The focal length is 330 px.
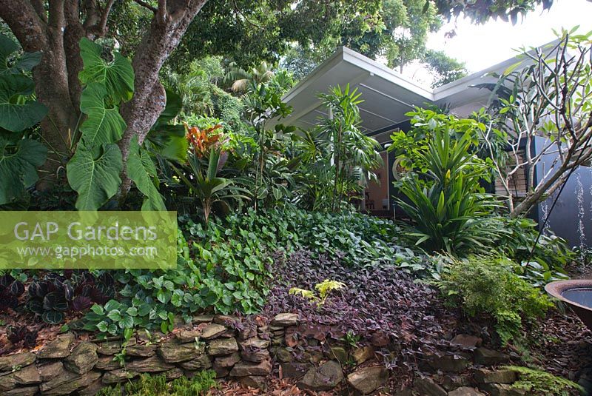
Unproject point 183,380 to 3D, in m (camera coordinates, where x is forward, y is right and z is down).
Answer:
(1.80, -0.62, 1.00)

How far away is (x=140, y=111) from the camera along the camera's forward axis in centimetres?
245

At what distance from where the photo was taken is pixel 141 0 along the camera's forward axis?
126 inches

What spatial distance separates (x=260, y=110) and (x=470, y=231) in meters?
2.27

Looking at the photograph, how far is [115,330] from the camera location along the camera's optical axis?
1.75m

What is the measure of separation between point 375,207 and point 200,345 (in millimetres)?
8152

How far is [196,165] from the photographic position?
2.82 metres

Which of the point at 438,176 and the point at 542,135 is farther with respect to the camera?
the point at 542,135

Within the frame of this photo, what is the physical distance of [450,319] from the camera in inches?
78.8

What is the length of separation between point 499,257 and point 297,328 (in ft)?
5.31

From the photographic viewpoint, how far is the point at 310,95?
614 centimetres

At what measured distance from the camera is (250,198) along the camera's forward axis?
3.04 metres

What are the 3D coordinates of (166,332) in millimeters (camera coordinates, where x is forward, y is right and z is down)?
(1850, -737, 765)

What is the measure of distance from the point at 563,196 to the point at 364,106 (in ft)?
11.6

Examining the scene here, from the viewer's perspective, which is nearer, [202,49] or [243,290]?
[243,290]

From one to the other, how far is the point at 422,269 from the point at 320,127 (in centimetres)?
211

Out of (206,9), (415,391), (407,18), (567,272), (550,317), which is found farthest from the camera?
(407,18)

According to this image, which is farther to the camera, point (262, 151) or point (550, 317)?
point (262, 151)

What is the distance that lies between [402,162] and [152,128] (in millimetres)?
2892

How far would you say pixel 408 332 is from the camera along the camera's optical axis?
74.7 inches

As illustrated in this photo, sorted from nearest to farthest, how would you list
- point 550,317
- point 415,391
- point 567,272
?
point 415,391 → point 550,317 → point 567,272

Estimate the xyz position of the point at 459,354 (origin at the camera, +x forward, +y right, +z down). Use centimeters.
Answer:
(178, 89, 86)

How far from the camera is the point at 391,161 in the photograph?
24.3ft
